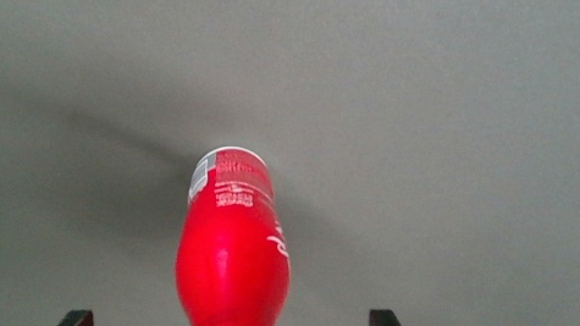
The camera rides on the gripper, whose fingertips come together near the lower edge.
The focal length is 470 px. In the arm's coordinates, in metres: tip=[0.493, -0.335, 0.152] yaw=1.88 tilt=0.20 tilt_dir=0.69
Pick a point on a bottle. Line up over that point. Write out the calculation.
Bottle: at (232, 254)
Going straight down, the gripper lands at: (226, 318)
Gap right in the picture: about 0.004 m
Gap up in the picture: about 0.008 m
Picture right, in the arm's axes = (cos(yaw), sin(yaw)) = (cos(1.88), sin(1.88)) = (-0.304, 0.953)
Picture up, in the arm's axes = (-sin(yaw), cos(yaw)) = (-0.953, -0.304)
Move = gap right * picture right + gap up * picture up = 0.004 * (-0.304, 0.953) + 0.008 * (-0.953, -0.304) = (-0.009, 0.001) m
Target = tip + move = (0.493, -0.335) + (-0.009, 0.001) = (0.484, -0.334) m
Distance to move = sqrt((-0.009)^2 + 0.001^2) = 0.009 m
Lined up to begin with (within 0.02 m)? 0.009 < 0.02, so yes
